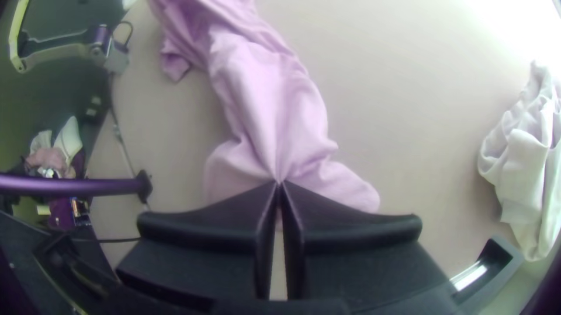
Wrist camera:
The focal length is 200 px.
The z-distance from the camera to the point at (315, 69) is 23.7 cm.
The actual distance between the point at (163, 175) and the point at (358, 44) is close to 34.9 cm.
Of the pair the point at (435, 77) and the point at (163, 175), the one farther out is the point at (163, 175).
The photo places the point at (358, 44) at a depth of 22.5 cm.
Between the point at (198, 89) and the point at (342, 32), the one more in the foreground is the point at (342, 32).
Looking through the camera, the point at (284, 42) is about 25.1 cm away.
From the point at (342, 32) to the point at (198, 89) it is 22.2 cm.
